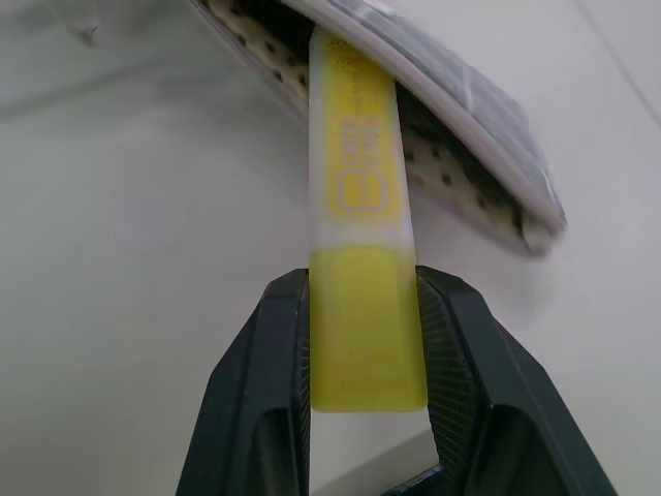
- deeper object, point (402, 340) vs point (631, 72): point (631, 72)
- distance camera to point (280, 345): 7 cm
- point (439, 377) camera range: 7 cm
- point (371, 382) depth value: 8 cm
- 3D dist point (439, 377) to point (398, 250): 3 cm
